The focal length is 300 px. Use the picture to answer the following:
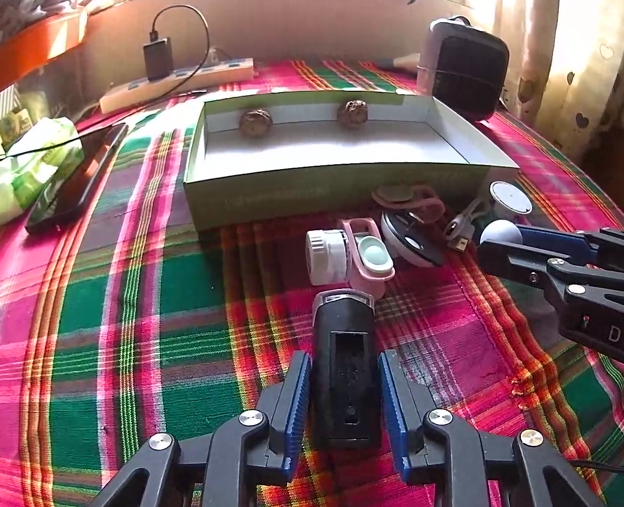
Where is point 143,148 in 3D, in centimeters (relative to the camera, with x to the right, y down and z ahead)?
(-17.1, -10.9, 26.1)

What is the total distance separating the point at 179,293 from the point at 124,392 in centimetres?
6.0

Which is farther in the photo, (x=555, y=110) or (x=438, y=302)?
(x=555, y=110)

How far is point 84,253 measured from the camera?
16.9 centimetres

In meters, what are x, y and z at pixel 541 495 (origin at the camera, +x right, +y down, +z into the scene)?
(0.046, 0.049, 0.033)

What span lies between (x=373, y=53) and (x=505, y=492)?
713 millimetres

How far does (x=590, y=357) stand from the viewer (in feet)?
0.398

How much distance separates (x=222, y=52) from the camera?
44.5 centimetres

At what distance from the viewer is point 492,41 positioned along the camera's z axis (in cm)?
25.7

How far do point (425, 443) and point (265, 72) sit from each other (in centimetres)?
53.5

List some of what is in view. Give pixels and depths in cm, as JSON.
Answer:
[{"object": "tablecloth", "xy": [113, 322], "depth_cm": 13.7}]

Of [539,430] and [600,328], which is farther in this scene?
[539,430]

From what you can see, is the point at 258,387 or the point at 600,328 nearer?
the point at 600,328

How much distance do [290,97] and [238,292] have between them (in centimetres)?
20.2

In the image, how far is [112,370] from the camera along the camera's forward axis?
119 mm

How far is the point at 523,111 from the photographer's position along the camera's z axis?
43.4 cm

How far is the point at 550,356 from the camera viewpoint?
0.407 feet

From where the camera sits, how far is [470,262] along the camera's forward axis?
0.565 feet
